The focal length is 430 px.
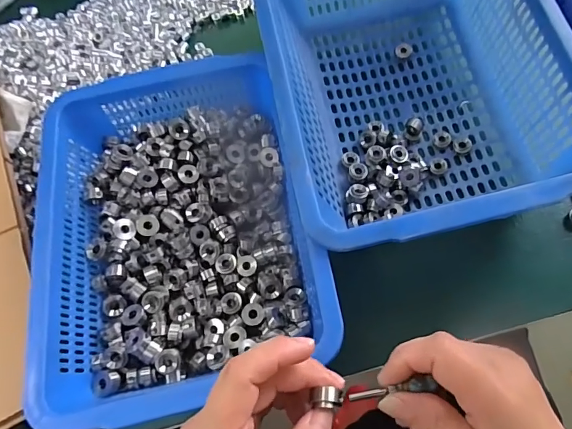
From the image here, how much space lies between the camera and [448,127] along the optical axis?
46.7 centimetres

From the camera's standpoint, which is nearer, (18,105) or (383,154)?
(383,154)

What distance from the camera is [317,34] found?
0.53m

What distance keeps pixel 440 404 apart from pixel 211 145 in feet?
1.04

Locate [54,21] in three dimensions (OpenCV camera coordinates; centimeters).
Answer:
(-30.4, -25.8, 61.0)

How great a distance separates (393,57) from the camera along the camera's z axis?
0.51 m

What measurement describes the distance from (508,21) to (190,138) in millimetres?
352

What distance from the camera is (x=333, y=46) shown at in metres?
0.53

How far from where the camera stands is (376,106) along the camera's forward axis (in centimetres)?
49.7

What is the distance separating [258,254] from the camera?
0.42m

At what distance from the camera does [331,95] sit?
505 mm

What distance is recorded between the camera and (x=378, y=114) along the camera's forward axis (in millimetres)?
493

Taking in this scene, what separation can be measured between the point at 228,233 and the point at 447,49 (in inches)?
13.48

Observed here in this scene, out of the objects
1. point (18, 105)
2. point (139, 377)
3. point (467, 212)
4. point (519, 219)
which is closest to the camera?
point (467, 212)

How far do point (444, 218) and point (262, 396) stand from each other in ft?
0.60

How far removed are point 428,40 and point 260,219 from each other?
1.009 ft

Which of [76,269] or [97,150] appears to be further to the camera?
[97,150]

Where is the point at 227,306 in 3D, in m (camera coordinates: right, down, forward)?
(-0.051, 0.084, 0.406)

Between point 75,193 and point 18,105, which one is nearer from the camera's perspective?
point 75,193

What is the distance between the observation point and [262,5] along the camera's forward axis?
42.4 cm

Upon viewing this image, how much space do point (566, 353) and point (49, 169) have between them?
5.639 ft

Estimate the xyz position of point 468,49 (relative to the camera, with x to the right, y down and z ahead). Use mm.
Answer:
(220, -200, 487)

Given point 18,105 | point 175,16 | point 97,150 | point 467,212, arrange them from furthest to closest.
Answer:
point 175,16 → point 18,105 → point 97,150 → point 467,212
